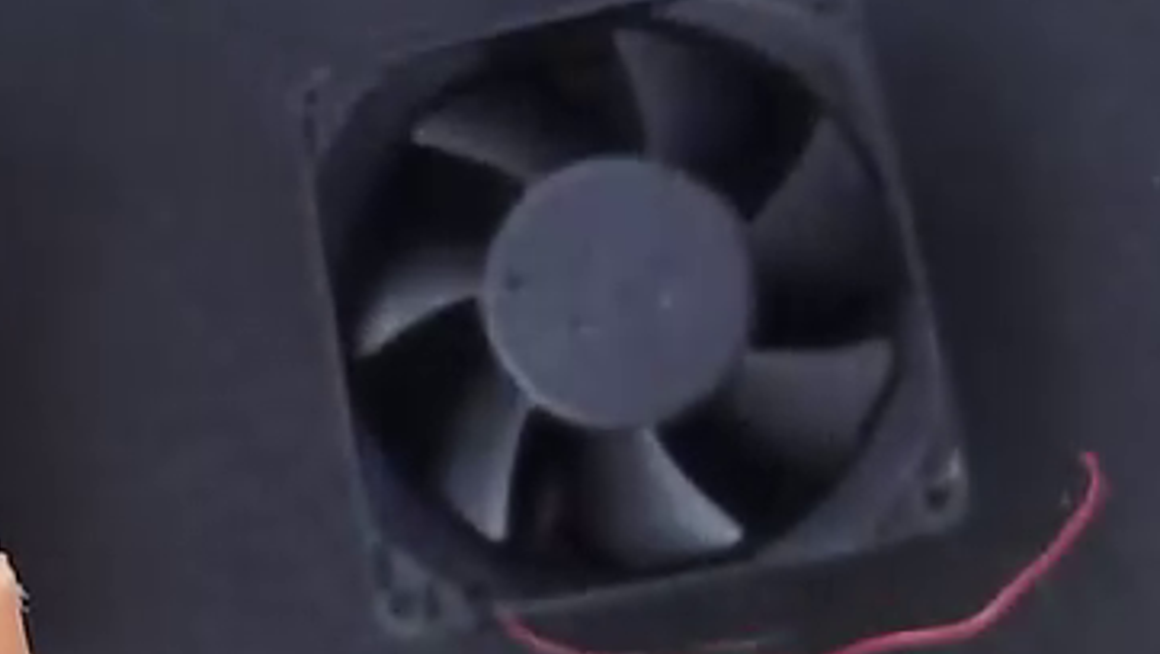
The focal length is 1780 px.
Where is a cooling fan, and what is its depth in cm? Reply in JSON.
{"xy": [642, 370], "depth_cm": 26.3}
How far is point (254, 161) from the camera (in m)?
0.31
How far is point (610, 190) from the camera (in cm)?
26.8
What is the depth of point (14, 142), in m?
0.32
